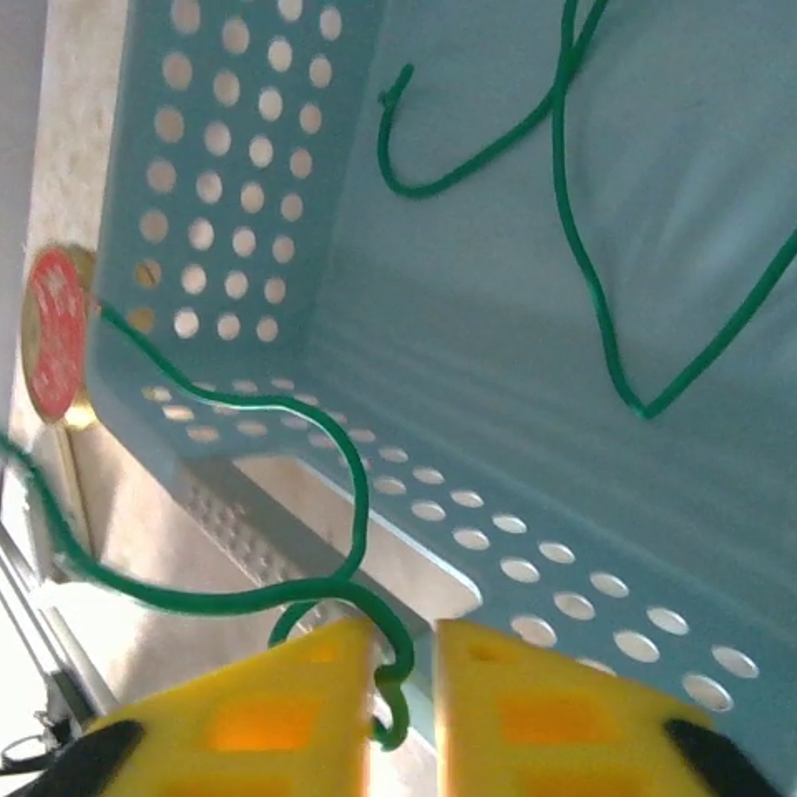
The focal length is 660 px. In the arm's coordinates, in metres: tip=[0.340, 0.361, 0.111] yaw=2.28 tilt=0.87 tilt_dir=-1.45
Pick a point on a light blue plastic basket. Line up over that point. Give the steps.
Light blue plastic basket: pixel (741, 538)
Going straight down, the gripper lands at: (671, 545)
Error right in the picture ~ 0.016 m
Error up in the picture ~ 0.003 m
Picture right, in the arm's axes = (cos(yaw), sin(yaw)) = (cos(2.28), sin(2.28)) = (-0.651, 0.759)
Picture up, in the arm's axes = (-sin(yaw), cos(yaw)) = (-0.759, -0.651)
Move = error right * picture right + error up * picture up = 0.016 * (-0.651, 0.759) + 0.003 * (-0.759, -0.651) = (-0.013, 0.010) m
New position = tip + move = (0.340, 0.361) + (-0.013, 0.010) = (0.327, 0.371) m
Length of the move = sqrt((-0.013)**2 + 0.010**2) = 0.016 m
Lined up before the move (within 0.02 m)? 0.016 < 0.02, so yes
